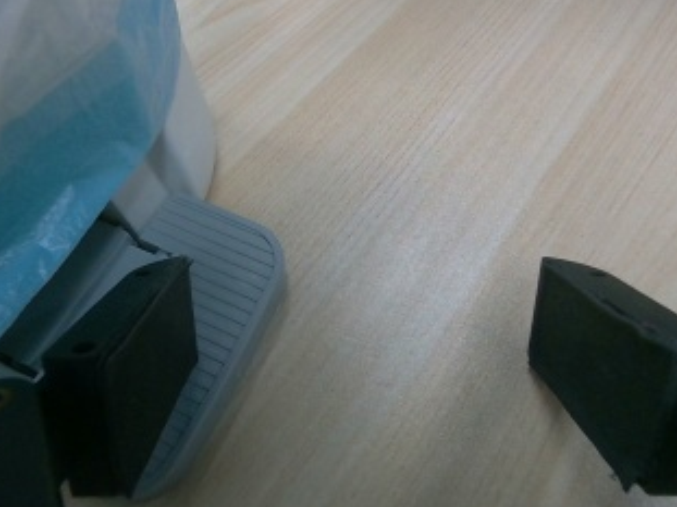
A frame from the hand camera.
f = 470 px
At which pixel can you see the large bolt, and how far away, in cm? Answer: Can't see any large bolt
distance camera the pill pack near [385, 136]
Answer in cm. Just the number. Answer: Not found
